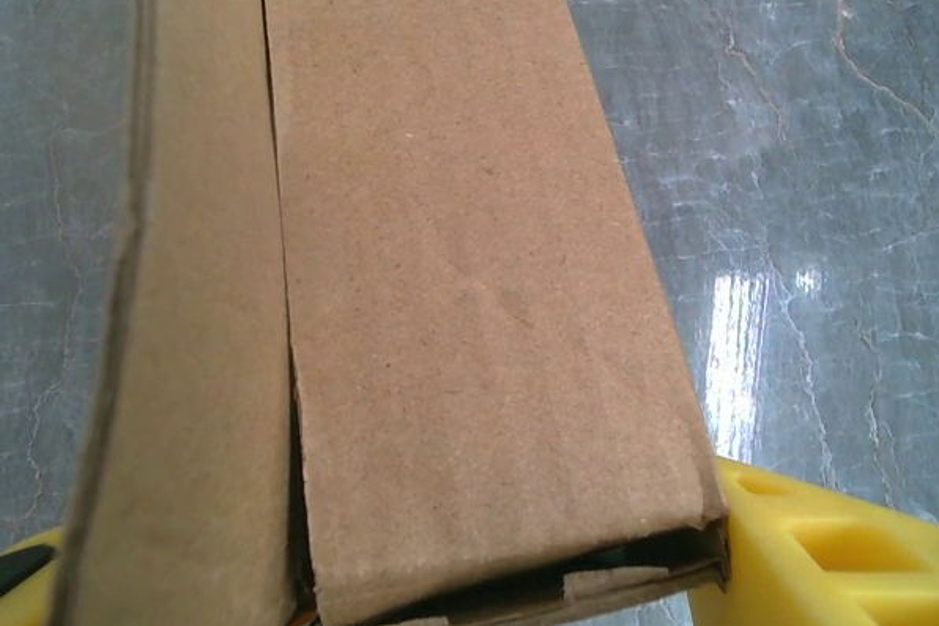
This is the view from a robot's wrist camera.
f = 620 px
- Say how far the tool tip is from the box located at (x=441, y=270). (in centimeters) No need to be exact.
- Distance is 4 cm.
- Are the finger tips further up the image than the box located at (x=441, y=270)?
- No.
